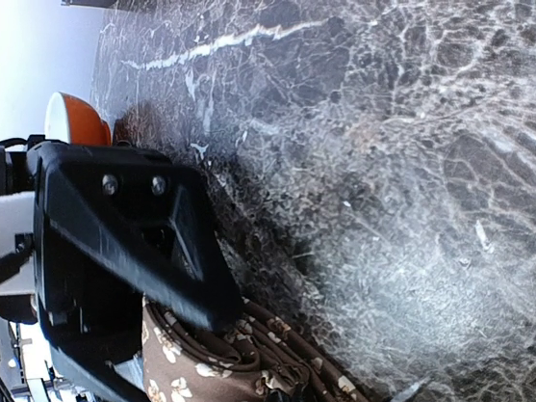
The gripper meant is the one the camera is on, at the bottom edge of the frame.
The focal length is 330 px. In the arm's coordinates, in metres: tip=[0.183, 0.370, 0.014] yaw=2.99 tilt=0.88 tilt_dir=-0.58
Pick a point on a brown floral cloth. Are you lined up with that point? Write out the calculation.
Brown floral cloth: pixel (208, 381)
Going straight down, the gripper lands at: (289, 399)
Offset right in the image ≈ -0.009 m
Offset up in the image ≈ 0.012 m
Image right, in the arm's axes = (cos(yaw), sin(yaw)) = (cos(2.99), sin(2.99)) = (-0.989, 0.151)
Image up, in the arm's axes = (-sin(yaw), cos(yaw)) = (-0.151, -0.989)
Move = offset right * image right + offset up * image up = -0.009 * (-0.989, 0.151) + 0.012 * (-0.151, -0.989) = (0.007, -0.013) m
New position = tip + move = (0.183, 0.370) + (0.007, -0.013) = (0.190, 0.357) m
Distance to move = sqrt(0.007^2 + (-0.013)^2) = 0.015 m
Lined up (within 0.02 m)? 0.015 < 0.02, so yes
